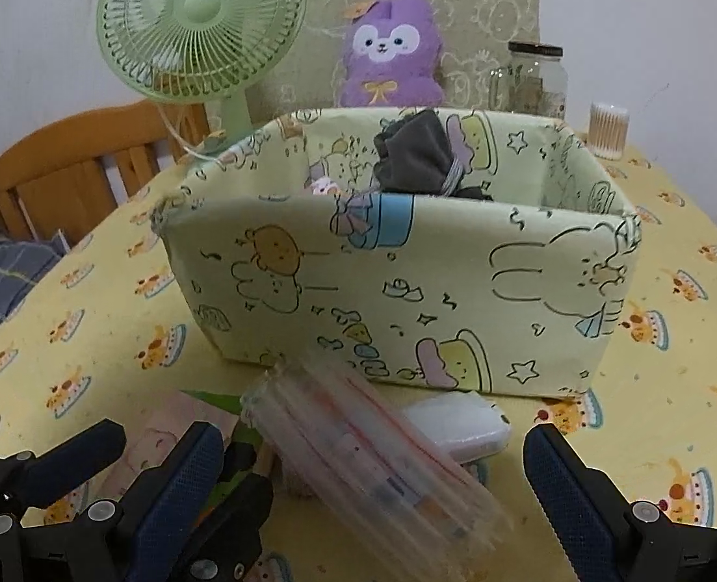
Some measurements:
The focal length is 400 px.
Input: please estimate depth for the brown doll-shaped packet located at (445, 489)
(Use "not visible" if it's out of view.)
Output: not visible
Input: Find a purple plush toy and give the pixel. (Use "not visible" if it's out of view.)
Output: (389, 54)
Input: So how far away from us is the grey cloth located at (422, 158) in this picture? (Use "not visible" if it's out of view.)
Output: Roughly 218 mm
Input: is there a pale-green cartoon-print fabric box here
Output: Yes
